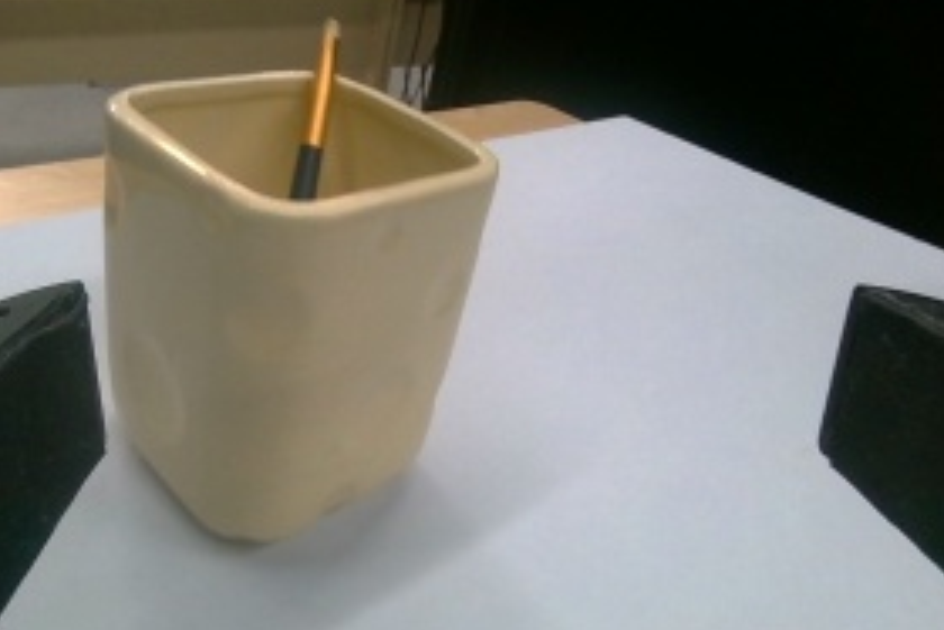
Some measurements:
farther object (the cup | the stick):
the stick
the stick at (315,106)–the cup at (291,308) distance:
3 inches
the cup grasp width:
4 inches
